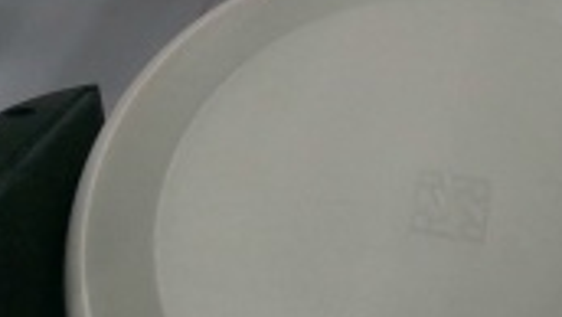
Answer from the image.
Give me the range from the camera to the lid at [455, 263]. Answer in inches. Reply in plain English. The camera is separated from the lid at [455, 263] by 2.7 in.
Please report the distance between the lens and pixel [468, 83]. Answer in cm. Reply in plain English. Measured from the camera, pixel [468, 83] is 7.9 cm away.
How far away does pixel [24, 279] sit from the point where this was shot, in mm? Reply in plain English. The distance from the camera to pixel [24, 279] is 76 mm.
